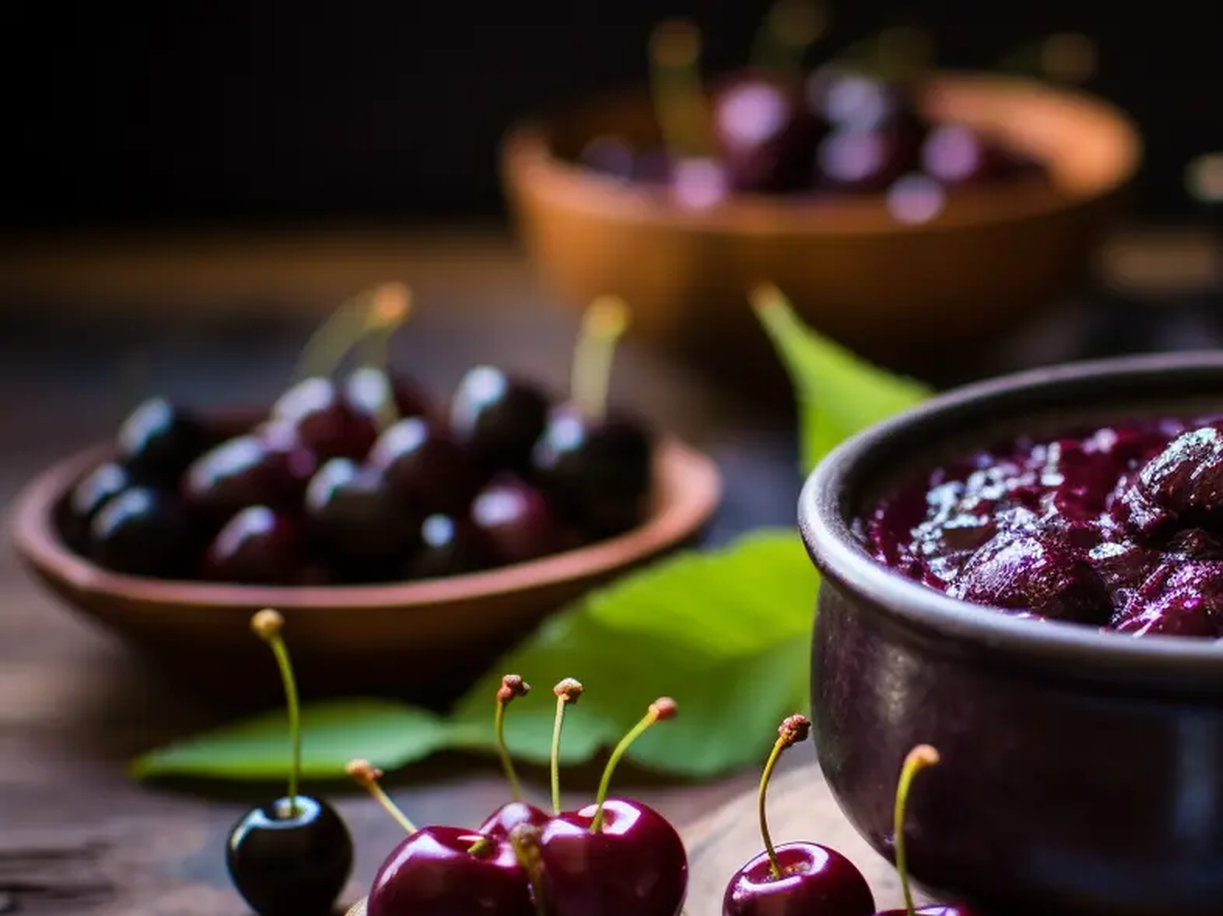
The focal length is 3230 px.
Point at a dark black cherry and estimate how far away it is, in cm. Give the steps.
Pixel: (358, 521)
Edges: (318, 468), (400, 568)
Span in the image = √((400 − 318)² + (568 − 468)²) = 129 px
True span ≈ 2.7 cm
Depth = focal length × true span / span in the image = 3230 × 2.7 / 129 = 67.6 cm
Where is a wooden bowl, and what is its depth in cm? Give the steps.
Pixel: (831, 237)
Edges: (529, 249), (1111, 221)
Span in the image = √((1111 − 529)² + (249 − 221)²) = 583 px
True span ≈ 15.1 cm
Depth = focal length × true span / span in the image = 3230 × 15.1 / 583 = 83.7 cm
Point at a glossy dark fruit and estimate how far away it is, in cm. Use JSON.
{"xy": [452, 907], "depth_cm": 50.5}
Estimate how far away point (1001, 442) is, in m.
0.59
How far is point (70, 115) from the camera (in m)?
1.08
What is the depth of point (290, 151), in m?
1.09
